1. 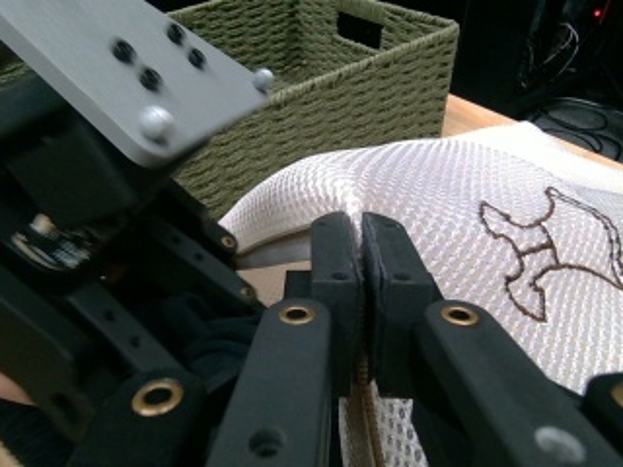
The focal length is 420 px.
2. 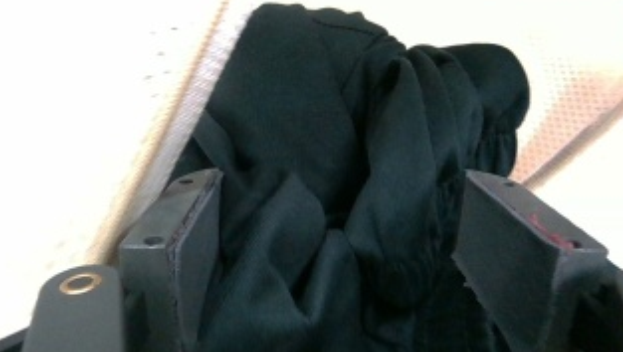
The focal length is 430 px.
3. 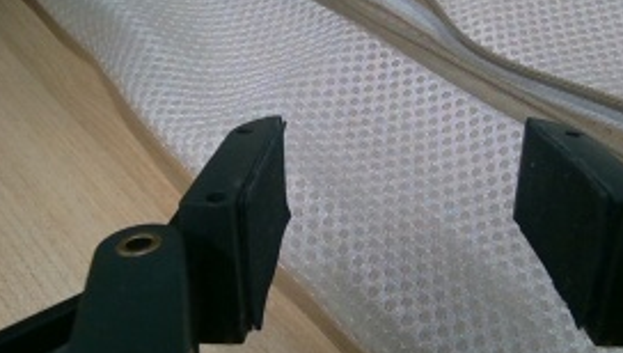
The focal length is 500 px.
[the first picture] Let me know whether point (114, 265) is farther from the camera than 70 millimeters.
Yes
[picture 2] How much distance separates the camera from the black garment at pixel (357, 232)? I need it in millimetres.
The black garment at pixel (357, 232) sits about 104 millimeters away.
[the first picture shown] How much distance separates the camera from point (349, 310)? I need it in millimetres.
About 101 millimeters.
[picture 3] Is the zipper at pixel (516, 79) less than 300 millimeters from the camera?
Yes
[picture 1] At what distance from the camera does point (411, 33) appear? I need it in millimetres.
The camera is 401 millimeters from point (411, 33).
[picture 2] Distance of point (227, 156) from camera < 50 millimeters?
No
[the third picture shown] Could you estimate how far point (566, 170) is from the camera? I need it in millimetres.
It's about 80 millimeters away.
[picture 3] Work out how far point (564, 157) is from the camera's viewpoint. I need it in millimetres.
Estimated at 81 millimeters.
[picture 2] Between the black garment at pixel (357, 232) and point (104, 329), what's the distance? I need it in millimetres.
Roughly 63 millimeters.
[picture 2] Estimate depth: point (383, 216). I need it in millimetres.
It's about 102 millimeters away.
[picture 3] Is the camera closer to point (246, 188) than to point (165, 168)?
Yes
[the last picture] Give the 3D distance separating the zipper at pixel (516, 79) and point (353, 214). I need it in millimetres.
68 millimeters
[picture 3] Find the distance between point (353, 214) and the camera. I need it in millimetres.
138 millimeters from the camera.
